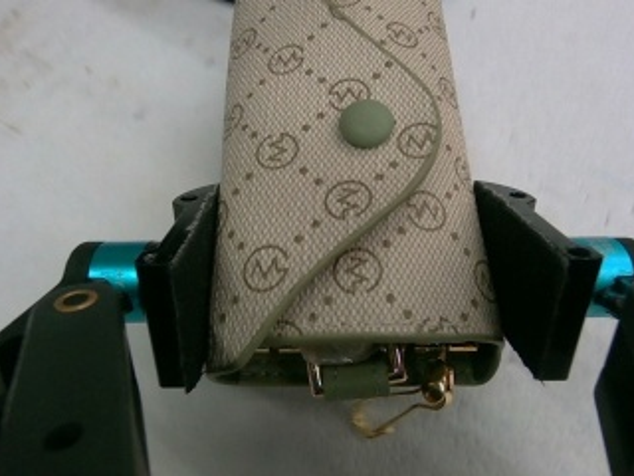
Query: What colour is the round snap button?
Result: The round snap button is a muted green.
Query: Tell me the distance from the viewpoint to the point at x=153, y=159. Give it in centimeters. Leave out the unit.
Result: 13.7
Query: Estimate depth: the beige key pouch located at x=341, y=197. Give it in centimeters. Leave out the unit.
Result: 8.7
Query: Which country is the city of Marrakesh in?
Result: Morocco
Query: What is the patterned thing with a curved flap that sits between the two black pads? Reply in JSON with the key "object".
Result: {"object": "a small pouch or case"}
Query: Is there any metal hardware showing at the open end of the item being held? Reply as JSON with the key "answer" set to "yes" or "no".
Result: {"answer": "yes"}
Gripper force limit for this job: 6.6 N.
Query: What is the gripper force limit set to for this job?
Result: 6.6 N
